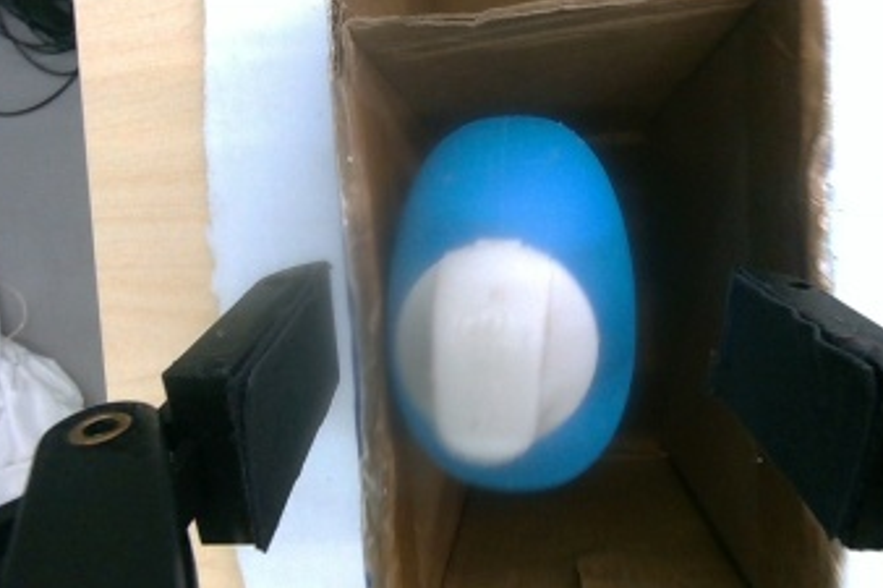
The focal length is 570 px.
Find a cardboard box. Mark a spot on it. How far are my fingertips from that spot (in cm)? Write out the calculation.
Where the fingertips would meet: pixel (521, 317), depth ≈ 11.4 cm
Cardboard box: pixel (662, 56), depth ≈ 15.7 cm
Forward = object depth − fingertip depth = 15.7 − 11.4 = 4.3 cm
Right of the fingertips ≈ 4.3 cm
Down from the fingertips ≈ -7.0 cm
Total distance = √(forward² + right² + down²) = √(4.3² + 4.3² + (-7.0)²) = 9.3 cm
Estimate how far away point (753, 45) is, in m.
0.134
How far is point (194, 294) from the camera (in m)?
0.312
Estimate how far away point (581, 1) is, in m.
0.116
